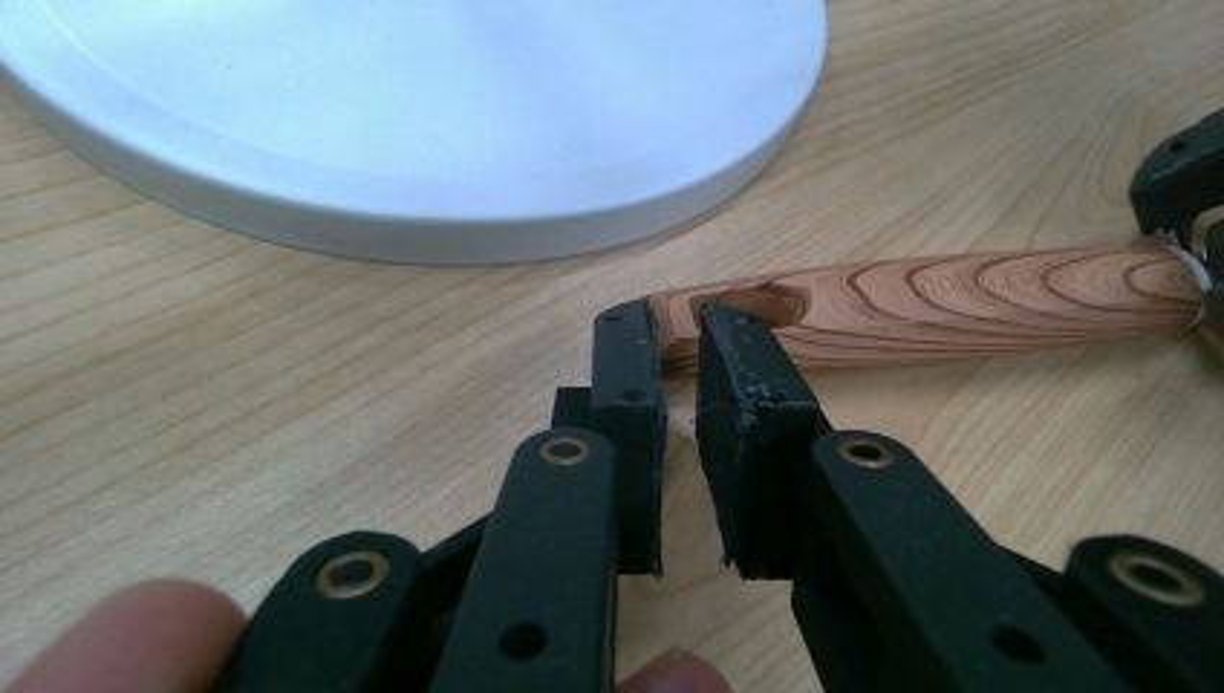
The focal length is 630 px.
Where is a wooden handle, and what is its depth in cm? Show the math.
Location: (902, 310)
Edge pixels: (922, 261), (930, 359)
Size in pixels = sqrt((930 - 922)**2 + (359 - 261)**2) = 98 px
Real size ~ 1.9 cm
Depth = focal length * real size / size in pixels = 630 * 1.9 / 98 = 12.2 cm
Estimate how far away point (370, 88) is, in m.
0.127
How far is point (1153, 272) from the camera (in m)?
0.128
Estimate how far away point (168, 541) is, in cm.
8.8
